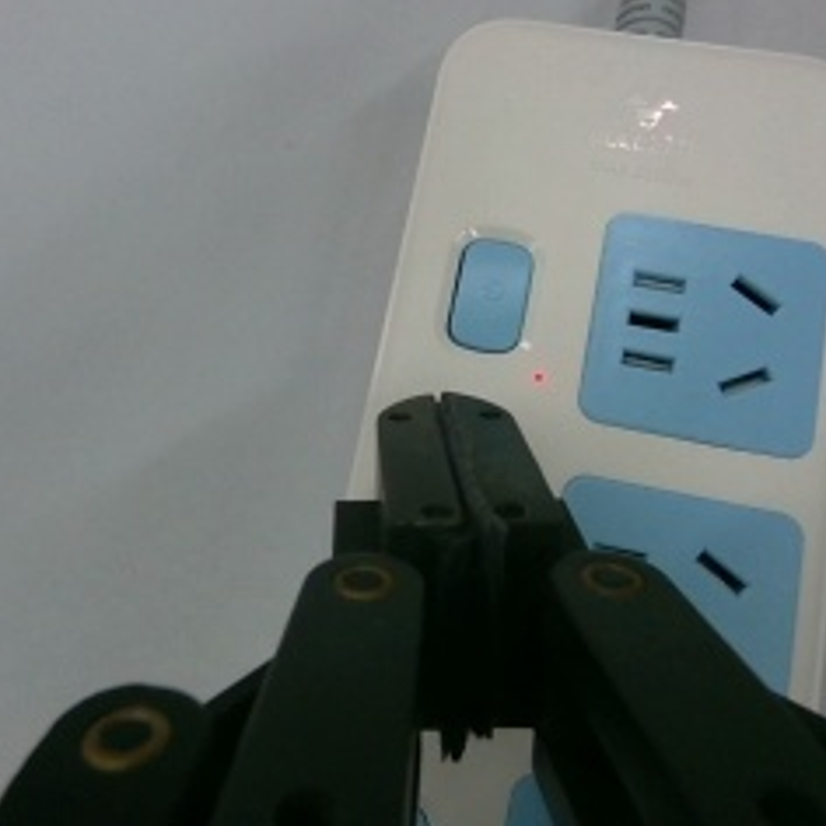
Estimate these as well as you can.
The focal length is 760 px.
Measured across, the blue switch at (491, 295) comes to 1 cm.
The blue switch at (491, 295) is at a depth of 12 cm.
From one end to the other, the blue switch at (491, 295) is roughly 2 cm.
